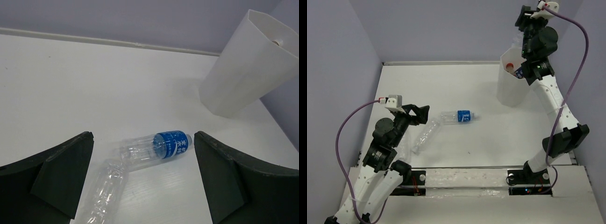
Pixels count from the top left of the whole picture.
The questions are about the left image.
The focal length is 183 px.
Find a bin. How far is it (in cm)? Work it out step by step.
Location: (247, 65)
Opposite edges: (222, 52), (277, 87)
Apparent span = √((277 - 222)² + (87 - 52)²) = 65 px
True span ≈ 17.8 cm
Depth = focal length × true span / apparent span = 183 × 17.8 / 65 = 50.1 cm
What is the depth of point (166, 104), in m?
0.578
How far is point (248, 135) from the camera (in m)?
0.636
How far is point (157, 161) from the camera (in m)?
0.457
